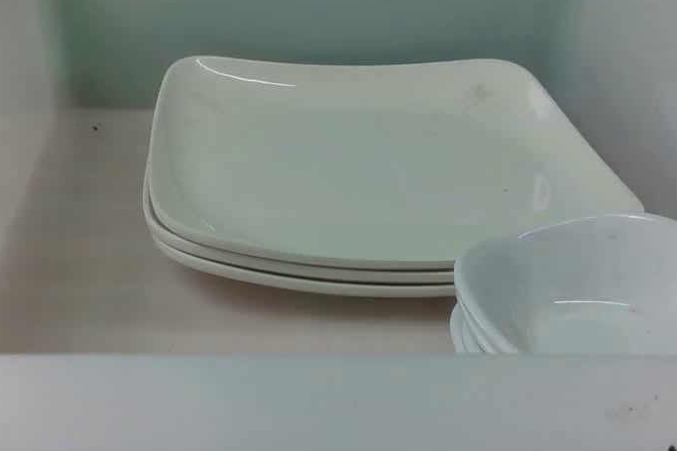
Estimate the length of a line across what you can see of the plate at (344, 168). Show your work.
Actual size ≈ 23.4 cm
Edge pixels: (149, 162), (606, 165)
Size in pixels = √((606 − 149)² + (165 − 162)²) = 457 px
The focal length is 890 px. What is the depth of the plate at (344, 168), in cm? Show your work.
Depth = focal length × actual size / size in pixels = 890 × 23.4 / 457 = 45.6 cm
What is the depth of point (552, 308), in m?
0.372
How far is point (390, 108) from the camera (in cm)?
56.2
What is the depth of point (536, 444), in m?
0.137
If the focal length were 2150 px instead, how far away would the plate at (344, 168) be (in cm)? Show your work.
Depth = focal length × actual size / size in pixels = 2150 × 23.4 / 457 = 110.1 cm
